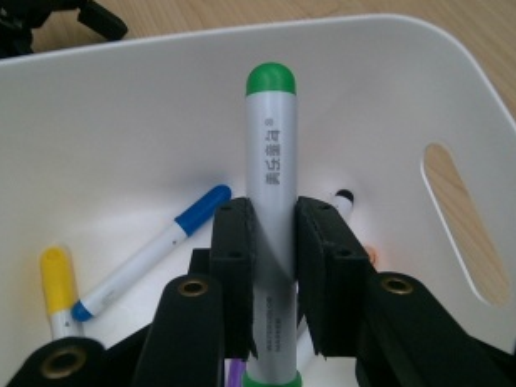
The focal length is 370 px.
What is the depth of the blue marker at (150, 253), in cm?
24.7
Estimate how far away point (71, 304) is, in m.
0.24
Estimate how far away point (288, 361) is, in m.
0.11
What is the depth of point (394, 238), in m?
0.23
